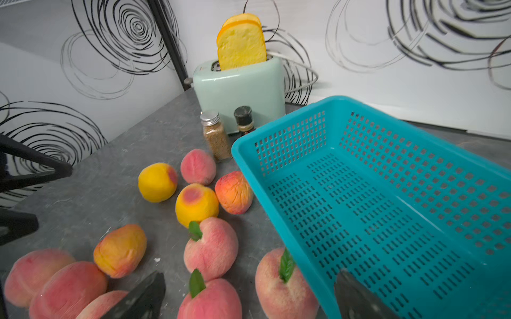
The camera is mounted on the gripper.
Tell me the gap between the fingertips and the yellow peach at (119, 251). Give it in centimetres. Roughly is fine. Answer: 28
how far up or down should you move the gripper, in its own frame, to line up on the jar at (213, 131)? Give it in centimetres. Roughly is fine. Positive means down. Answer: 4
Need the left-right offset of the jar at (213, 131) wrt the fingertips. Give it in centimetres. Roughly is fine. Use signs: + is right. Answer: -8
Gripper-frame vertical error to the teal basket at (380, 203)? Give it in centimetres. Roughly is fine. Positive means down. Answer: 12
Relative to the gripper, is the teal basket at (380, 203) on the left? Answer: No
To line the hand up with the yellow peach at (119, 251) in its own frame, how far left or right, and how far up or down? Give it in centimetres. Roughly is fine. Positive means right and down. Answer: (-20, 16)
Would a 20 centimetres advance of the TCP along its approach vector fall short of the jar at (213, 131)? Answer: Yes
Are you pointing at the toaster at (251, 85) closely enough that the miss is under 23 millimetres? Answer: No
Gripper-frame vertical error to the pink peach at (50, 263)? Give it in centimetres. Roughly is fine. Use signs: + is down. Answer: 17
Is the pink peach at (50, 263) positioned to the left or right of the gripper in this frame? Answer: left
